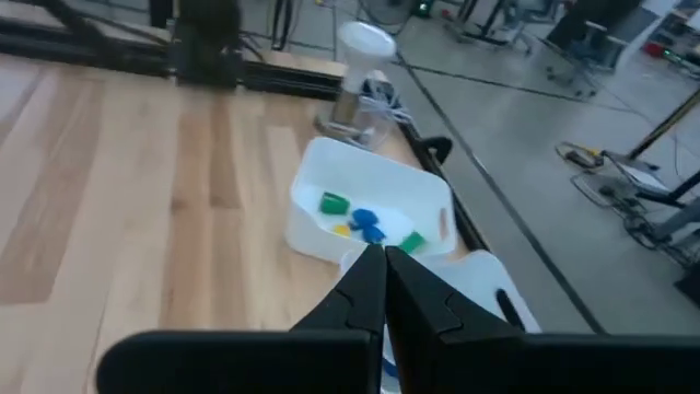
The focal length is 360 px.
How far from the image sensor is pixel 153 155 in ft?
1.538

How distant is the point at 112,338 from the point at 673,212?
4.008 meters

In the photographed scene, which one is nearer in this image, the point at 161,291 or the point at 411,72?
the point at 161,291

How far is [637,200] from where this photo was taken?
10.003ft

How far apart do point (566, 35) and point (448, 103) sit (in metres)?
3.219

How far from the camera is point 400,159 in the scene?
0.643 metres

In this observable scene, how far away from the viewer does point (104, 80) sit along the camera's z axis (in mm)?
544

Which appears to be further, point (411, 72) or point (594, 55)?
point (594, 55)

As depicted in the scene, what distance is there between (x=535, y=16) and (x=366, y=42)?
6.022 meters

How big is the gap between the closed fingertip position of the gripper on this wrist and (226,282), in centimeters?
31.1

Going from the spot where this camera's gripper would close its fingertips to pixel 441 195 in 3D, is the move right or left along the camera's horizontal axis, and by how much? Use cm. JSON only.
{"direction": "right", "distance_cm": 11.2}

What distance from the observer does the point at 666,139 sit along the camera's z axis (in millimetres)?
3741

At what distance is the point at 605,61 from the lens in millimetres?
4949

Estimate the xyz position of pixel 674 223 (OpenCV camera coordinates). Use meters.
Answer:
(2.450, 0.184, 2.687)

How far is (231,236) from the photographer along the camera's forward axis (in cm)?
41.9

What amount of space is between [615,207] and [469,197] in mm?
1483

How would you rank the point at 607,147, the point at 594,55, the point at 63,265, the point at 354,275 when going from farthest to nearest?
the point at 594,55 → the point at 607,147 → the point at 63,265 → the point at 354,275

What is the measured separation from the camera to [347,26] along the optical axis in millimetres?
542

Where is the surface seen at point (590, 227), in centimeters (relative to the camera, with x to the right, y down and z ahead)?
(171.6, 19.8, 254.5)

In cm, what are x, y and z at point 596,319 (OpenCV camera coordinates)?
(129.7, 63.0, 186.9)

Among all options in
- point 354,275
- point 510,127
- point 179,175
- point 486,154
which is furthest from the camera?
point 510,127

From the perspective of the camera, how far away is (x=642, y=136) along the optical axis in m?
4.299

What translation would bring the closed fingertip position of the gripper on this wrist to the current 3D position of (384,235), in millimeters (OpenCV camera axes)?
(34, 29, 361)

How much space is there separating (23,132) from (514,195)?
8.558ft

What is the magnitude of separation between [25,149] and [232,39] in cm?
32.8

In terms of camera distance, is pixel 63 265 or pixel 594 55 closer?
pixel 63 265

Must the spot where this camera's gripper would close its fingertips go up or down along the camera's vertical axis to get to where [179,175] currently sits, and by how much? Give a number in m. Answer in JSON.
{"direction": "up", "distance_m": 0.049}
